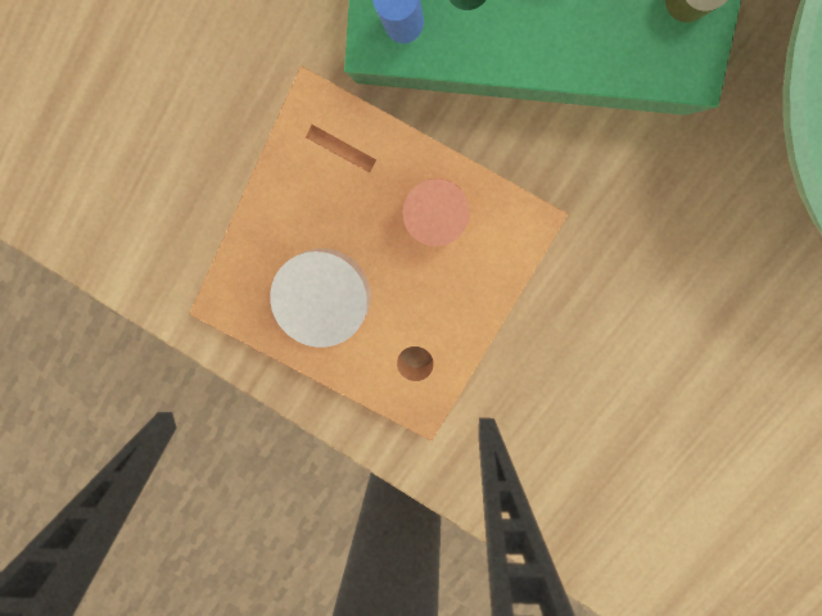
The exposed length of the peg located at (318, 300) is 0.4 inches.
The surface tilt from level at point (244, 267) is 0 degrees.
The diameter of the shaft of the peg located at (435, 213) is 1.0 inches.
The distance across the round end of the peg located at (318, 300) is 1.7 inches.
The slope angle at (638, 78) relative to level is 0 degrees.
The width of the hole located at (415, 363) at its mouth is 0.7 inches.
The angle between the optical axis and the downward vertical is 14 degrees.
